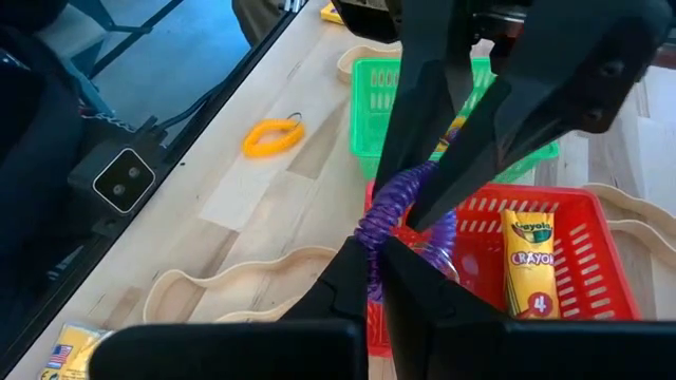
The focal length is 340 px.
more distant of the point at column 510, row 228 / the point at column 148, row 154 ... the point at column 148, row 154
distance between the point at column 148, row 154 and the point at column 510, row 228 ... 0.295 m
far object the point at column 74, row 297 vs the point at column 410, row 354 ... the point at column 74, row 297
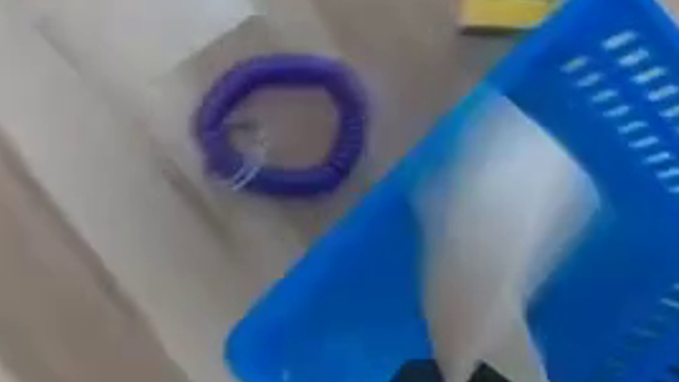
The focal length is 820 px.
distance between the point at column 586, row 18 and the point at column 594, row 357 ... 0.121 m
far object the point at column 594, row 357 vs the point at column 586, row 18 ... the point at column 594, row 357
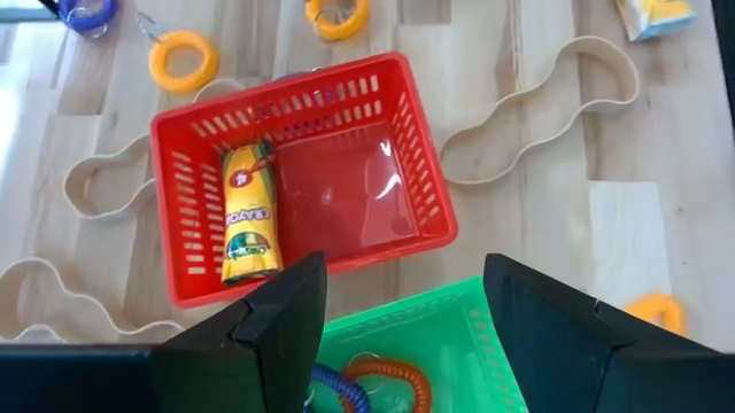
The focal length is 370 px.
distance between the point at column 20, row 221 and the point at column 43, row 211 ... 0.018 m
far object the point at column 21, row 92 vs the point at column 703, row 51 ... the point at column 21, row 92
